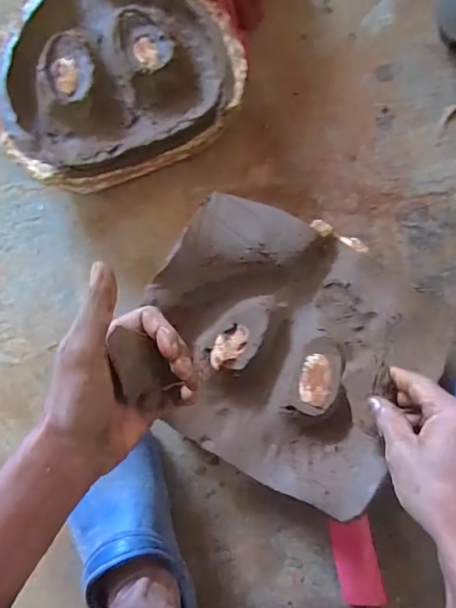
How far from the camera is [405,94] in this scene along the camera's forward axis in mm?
573

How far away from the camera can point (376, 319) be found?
468 mm

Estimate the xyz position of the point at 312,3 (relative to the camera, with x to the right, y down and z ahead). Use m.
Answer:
(0.105, -0.375, 0.596)

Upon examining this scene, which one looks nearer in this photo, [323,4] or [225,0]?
[225,0]

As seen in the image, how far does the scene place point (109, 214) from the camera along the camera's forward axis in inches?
21.70

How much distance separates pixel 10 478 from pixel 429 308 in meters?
0.416

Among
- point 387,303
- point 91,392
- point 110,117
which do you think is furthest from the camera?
point 110,117

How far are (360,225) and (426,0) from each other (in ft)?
0.966

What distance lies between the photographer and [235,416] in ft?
1.577

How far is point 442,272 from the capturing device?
0.538 metres

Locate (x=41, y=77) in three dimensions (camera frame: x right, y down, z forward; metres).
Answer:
(-0.204, -0.245, 0.509)

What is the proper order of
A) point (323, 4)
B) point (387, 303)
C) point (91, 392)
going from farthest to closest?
point (323, 4) → point (387, 303) → point (91, 392)

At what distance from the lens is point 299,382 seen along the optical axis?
0.463m

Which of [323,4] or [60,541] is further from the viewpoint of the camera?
[323,4]

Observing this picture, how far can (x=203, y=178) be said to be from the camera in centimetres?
56.3

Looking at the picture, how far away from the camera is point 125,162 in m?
0.521

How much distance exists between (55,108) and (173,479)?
43.0 cm

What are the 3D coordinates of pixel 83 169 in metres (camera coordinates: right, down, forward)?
(-0.158, -0.146, 0.502)

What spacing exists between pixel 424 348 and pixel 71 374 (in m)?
0.343

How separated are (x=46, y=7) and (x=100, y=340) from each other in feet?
1.491

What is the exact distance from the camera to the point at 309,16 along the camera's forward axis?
0.595 m

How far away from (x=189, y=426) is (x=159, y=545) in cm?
11.9

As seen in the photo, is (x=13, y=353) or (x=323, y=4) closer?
(x=13, y=353)
